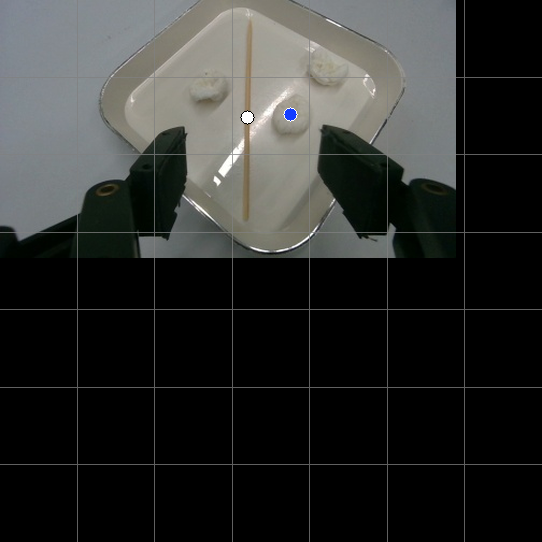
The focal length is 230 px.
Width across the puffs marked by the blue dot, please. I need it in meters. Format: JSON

{"estimate_m": 0.02}

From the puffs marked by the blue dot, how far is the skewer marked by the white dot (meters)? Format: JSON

{"estimate_m": 0.03}

